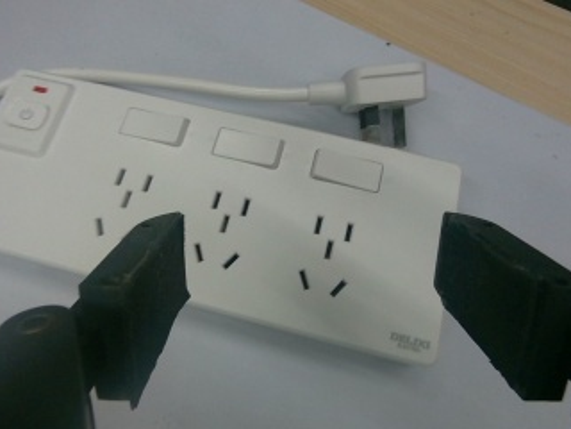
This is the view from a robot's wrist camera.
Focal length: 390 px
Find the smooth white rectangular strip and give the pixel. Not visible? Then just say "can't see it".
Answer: (202,215)
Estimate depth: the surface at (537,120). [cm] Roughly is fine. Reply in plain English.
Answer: Close to 20 cm.
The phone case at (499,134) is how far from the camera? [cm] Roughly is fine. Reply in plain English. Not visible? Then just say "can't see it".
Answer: can't see it
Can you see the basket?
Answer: no
